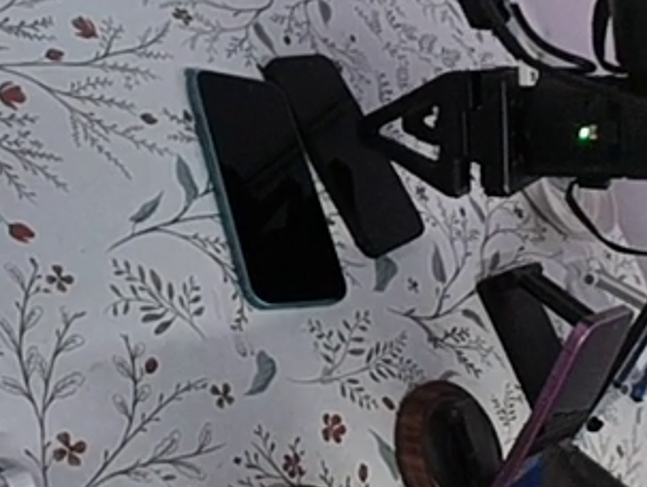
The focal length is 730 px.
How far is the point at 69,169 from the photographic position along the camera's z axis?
33.1 centimetres

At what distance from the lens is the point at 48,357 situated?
283 millimetres

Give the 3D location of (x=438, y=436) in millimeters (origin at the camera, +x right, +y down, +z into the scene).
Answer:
(66, 110, 403)

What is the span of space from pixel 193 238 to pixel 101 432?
0.388 ft

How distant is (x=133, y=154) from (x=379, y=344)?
0.178 m

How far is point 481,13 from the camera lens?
0.387 m

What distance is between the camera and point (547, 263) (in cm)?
62.0

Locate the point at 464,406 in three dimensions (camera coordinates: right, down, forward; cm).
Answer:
(8.3, 9.6, 41.7)

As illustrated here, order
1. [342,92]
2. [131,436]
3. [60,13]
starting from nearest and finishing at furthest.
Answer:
[131,436] → [60,13] → [342,92]

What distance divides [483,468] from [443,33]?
17.74 inches

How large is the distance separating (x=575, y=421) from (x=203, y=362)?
20.5 cm

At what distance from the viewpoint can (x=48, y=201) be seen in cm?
31.5

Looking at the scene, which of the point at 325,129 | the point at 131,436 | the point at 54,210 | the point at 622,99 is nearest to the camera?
the point at 131,436

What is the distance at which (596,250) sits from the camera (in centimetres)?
71.2

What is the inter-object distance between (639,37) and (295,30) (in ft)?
0.900

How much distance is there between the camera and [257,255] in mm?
383

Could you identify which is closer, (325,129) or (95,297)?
(95,297)

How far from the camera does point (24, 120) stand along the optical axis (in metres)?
0.325

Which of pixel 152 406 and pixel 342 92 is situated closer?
pixel 152 406

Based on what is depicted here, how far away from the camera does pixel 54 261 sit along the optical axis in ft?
0.998

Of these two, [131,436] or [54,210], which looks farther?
[54,210]

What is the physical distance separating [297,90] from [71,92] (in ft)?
0.540

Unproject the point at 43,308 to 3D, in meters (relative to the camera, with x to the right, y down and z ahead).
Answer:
(-0.117, 0.030, 0.291)
